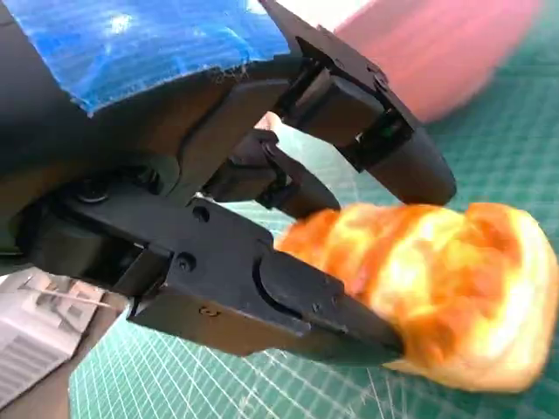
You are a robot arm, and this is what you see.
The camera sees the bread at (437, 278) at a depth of 97 millimeters.
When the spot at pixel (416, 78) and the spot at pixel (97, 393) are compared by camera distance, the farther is the spot at pixel (97, 393).
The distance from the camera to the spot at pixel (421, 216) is 107 millimeters.
